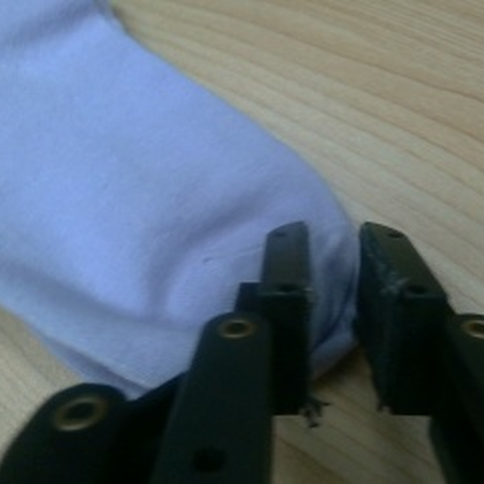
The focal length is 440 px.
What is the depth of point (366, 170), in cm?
13.0
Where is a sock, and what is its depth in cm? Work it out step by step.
Pixel: (89, 186)
Endpoints: (4, 307), (182, 78)
Apparent size = √((182 - 4)² + (307 - 78)²) = 290 px
Actual size ≈ 7.9 cm
Distance = focal length · actual size / apparent size = 440 · 7.9 / 290 = 12.0 cm
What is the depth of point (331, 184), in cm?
12.5
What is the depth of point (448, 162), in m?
0.129
